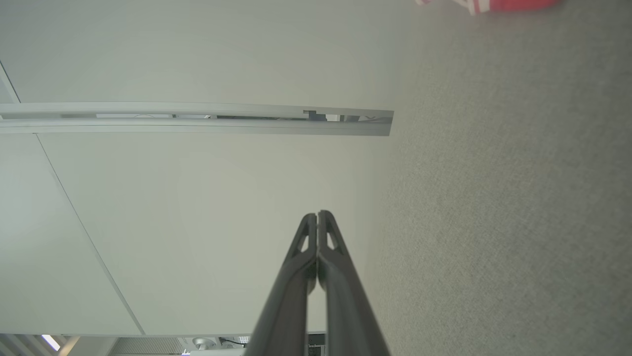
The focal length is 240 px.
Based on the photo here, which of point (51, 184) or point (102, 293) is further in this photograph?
point (102, 293)

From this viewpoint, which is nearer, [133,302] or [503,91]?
[503,91]

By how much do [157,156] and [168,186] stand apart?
0.092m

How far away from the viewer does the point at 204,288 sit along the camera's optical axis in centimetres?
92.7

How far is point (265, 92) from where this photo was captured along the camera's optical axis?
23.67 inches

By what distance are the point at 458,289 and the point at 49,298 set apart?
138.1 centimetres

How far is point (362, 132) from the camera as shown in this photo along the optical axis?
0.661 metres

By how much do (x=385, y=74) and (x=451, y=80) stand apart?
42.2 centimetres

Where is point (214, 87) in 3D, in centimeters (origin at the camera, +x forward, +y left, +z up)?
(59.1, 24.8, 27.2)

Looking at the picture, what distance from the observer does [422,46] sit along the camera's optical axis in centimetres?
26.8

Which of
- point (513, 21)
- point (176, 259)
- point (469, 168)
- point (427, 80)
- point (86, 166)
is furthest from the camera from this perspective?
point (176, 259)

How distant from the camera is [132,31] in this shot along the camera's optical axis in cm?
52.1

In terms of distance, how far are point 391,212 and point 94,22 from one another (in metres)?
0.742

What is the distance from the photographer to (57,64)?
1.796 feet

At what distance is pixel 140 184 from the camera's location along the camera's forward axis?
70.0cm

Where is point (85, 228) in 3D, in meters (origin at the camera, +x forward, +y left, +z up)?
(0.761, 0.739, -0.098)

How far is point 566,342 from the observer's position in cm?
11.5

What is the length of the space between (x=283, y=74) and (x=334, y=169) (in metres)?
0.283

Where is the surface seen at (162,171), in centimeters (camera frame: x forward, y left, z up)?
(68.7, 43.4, 7.6)

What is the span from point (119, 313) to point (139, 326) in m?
0.104

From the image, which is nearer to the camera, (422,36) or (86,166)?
(422,36)

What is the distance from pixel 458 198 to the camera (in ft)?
0.658

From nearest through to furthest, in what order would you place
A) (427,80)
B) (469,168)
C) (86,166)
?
(469,168) → (427,80) → (86,166)
